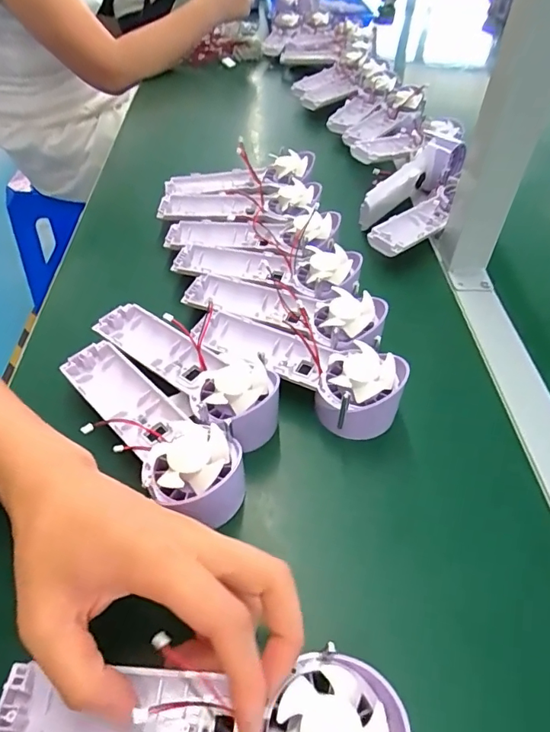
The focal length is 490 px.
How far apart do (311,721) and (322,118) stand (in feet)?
2.363

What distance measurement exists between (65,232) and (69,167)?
0.222 metres

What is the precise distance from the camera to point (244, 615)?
0.668ft

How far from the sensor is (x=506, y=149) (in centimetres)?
61.6

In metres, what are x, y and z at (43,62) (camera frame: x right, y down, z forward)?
(-0.431, -0.567, 0.905)

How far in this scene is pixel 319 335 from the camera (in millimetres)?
391

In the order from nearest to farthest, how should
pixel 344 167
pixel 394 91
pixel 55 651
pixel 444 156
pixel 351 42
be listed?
pixel 55 651 < pixel 444 156 < pixel 344 167 < pixel 394 91 < pixel 351 42

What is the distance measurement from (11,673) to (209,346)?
0.235 metres

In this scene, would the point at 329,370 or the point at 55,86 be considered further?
the point at 55,86

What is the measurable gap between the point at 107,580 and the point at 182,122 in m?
0.910

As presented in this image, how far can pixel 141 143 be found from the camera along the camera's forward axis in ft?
3.312

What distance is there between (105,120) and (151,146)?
143mm

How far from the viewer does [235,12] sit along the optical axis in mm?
1104

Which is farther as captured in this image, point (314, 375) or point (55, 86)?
point (55, 86)

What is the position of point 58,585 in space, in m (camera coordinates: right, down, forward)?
(-0.095, 0.096, 0.212)

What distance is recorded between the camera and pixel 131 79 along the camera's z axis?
0.817m

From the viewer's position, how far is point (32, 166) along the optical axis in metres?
1.062

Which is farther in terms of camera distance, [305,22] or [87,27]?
[305,22]

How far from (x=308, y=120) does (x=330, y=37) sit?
0.337 m

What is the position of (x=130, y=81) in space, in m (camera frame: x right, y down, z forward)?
(-0.243, -0.481, 0.819)

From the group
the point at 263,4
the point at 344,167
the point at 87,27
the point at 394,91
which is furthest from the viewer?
the point at 263,4

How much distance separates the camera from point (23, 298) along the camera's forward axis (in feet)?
8.081

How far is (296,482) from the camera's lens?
37.1cm
